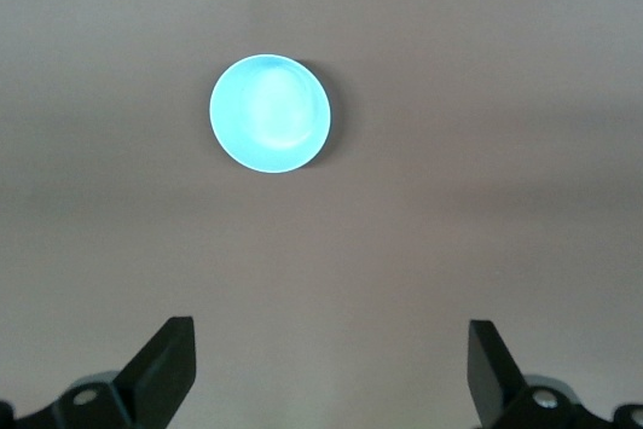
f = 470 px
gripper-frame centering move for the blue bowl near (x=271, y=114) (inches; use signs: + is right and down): [-3.5, -2.7]
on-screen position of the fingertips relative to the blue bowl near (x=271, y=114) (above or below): below
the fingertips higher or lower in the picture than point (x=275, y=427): higher
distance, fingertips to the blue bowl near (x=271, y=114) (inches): 14.8
